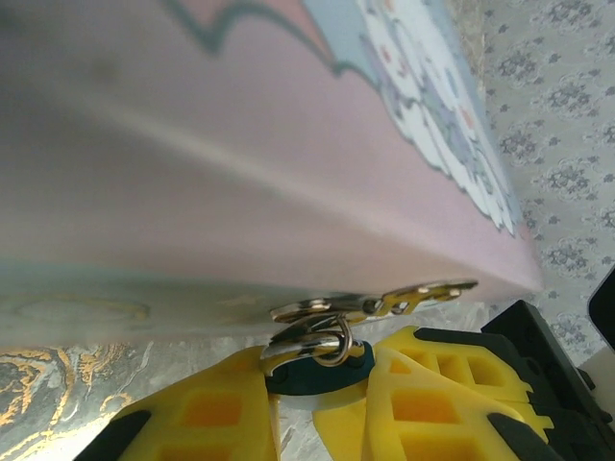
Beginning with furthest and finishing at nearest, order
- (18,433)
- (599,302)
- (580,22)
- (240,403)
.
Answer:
(580,22) → (599,302) → (18,433) → (240,403)

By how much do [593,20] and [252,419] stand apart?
66.2 cm

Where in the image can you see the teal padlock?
(317,373)

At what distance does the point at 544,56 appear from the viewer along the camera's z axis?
1.762 feet

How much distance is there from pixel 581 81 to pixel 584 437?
0.566 metres

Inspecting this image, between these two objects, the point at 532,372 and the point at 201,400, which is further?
the point at 532,372

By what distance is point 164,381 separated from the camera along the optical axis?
137 mm

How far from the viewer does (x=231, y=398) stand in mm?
69

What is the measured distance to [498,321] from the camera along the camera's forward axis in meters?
0.163

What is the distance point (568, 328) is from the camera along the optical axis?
571 millimetres

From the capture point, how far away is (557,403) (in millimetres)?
127

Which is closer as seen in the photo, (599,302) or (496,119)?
(599,302)

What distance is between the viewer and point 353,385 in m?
0.079

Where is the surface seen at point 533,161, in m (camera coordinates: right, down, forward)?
(0.335, -0.105, 0.565)

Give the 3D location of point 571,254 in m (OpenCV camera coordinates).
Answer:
(0.385, 0.034, 0.554)

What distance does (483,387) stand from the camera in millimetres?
114

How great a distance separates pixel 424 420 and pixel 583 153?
0.601 m
